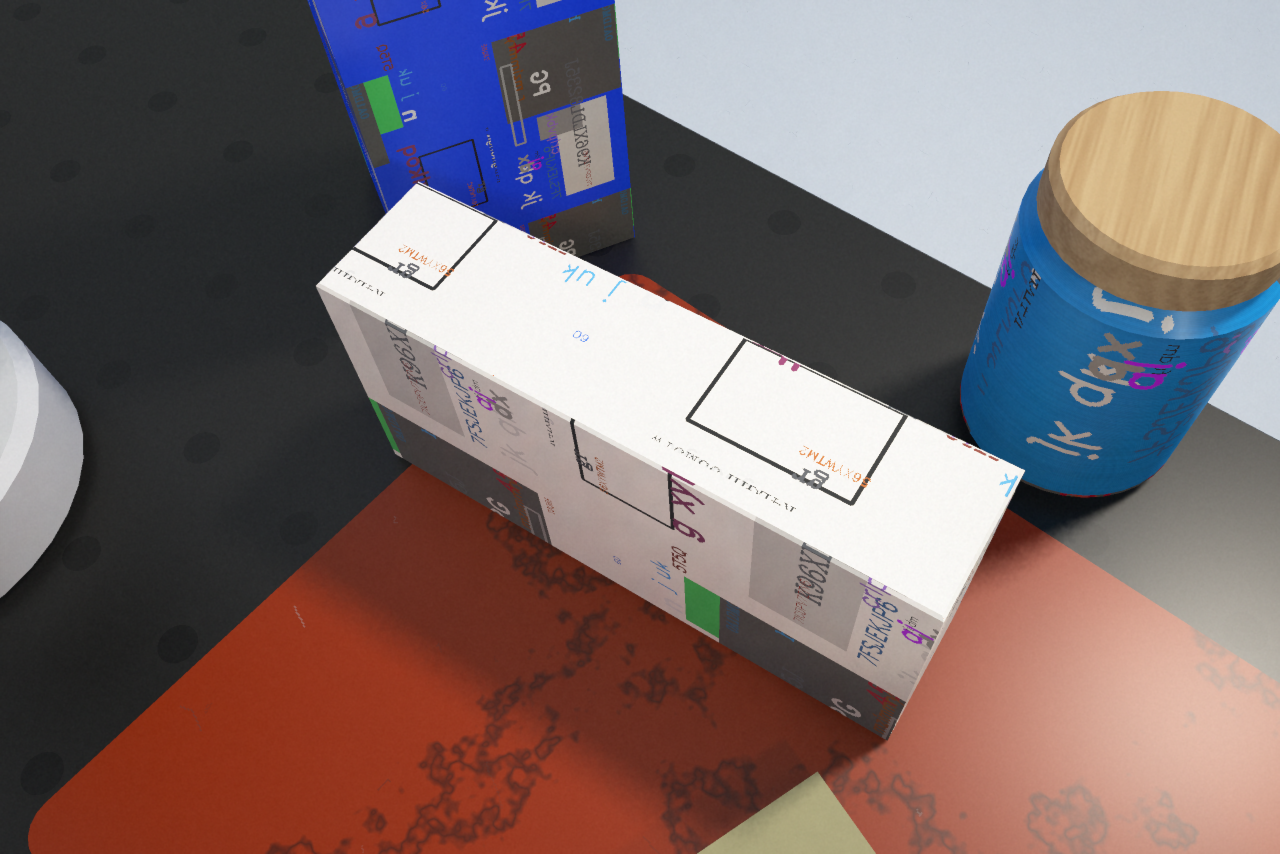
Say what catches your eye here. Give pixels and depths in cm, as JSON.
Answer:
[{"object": "box", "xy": [670, 451], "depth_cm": 24.2}]

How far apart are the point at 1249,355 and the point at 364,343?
1124 mm

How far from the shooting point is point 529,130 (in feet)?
1.073

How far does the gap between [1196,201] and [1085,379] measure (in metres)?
0.049

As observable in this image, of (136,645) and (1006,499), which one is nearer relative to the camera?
(1006,499)

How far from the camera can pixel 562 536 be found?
312 mm

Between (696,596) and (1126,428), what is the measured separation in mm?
118

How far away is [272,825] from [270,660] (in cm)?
4.5

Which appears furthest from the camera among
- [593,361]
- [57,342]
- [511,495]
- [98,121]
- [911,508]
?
[98,121]

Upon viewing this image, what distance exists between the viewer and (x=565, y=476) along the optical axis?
0.276 m

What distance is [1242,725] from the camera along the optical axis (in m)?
0.287

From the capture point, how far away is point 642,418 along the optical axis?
247 millimetres

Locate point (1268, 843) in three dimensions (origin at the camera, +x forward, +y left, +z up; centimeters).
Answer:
(27.2, -15.3, -10.1)

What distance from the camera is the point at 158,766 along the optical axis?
0.972 feet

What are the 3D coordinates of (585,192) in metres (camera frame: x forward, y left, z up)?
(0.357, 0.017, 0.075)

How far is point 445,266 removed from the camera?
273mm

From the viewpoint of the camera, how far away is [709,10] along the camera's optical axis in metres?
1.491

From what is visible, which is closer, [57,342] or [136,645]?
[136,645]
